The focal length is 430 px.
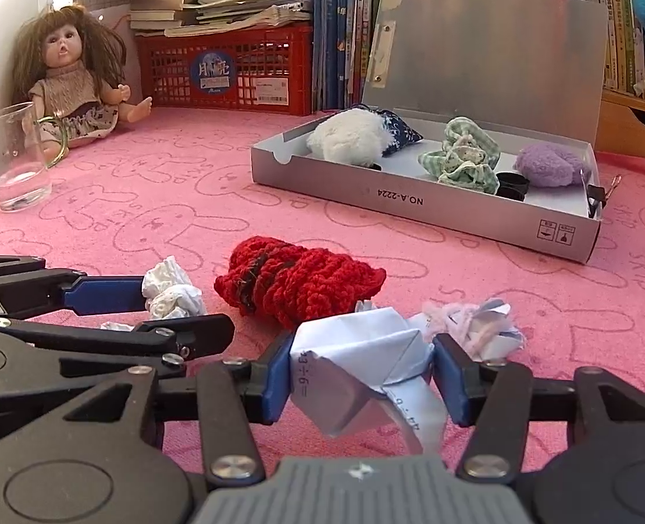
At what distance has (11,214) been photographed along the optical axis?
0.37 metres

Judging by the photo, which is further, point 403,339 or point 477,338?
point 477,338

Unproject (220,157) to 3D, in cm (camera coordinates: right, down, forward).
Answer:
(-11.6, -11.6, 47.0)

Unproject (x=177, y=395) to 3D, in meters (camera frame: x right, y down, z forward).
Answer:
(-0.032, 0.029, 0.088)

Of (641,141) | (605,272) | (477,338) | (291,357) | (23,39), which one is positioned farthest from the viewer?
(23,39)

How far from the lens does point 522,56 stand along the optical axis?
1.518ft

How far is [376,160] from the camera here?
0.40 meters

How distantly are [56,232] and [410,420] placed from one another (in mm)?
348

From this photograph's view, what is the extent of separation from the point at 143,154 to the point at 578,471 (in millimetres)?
540

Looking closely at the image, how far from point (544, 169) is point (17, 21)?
0.77 m

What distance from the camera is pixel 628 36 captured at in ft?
1.41

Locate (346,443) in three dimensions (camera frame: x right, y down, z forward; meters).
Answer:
(0.009, 0.076, 0.169)

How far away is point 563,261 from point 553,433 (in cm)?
15.7

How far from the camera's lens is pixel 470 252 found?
0.956 ft

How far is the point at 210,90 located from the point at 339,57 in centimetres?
24.6

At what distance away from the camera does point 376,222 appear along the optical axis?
0.33 meters

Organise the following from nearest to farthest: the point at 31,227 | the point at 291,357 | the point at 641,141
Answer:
1. the point at 291,357
2. the point at 31,227
3. the point at 641,141

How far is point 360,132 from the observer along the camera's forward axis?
39.6cm

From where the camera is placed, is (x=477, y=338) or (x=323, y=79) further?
(x=323, y=79)

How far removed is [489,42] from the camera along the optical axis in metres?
0.48

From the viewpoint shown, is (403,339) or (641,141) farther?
(641,141)

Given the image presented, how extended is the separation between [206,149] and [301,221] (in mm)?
230

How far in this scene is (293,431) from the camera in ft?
0.58
